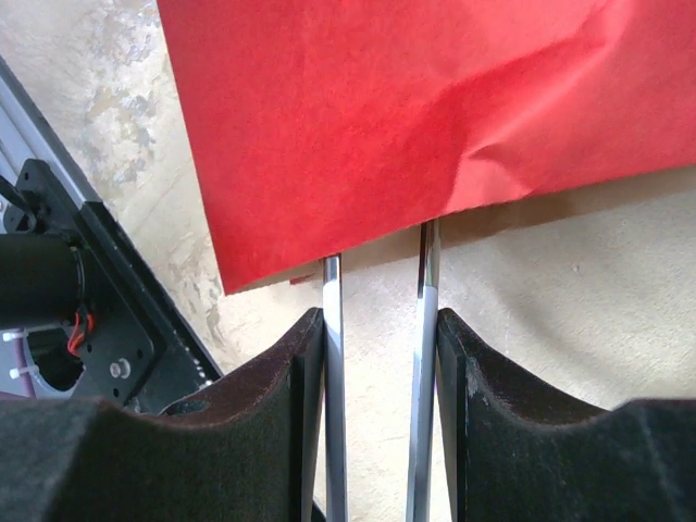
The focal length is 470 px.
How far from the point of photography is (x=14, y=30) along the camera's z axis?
1.322 ft

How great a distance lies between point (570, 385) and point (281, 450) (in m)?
0.142

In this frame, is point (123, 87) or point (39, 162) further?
point (39, 162)

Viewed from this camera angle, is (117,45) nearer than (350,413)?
No

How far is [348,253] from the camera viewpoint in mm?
235

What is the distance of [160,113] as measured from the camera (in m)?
0.308

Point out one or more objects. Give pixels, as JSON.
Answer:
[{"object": "bag", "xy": [461, 98]}]

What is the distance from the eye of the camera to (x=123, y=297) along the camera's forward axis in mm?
318

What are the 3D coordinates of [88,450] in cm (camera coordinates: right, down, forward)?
(-1.9, 1.4, 3.5)

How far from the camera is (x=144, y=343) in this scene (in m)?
0.307

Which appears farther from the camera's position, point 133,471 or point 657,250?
point 657,250

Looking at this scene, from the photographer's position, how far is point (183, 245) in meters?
0.302

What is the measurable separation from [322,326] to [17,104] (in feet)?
1.326

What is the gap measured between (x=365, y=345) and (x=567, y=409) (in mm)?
165

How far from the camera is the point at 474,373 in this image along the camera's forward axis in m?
0.089

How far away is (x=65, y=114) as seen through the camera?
36.7cm

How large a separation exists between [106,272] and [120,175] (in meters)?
0.067

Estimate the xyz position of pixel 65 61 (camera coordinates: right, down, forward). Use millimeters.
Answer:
(-209, -148, 365)
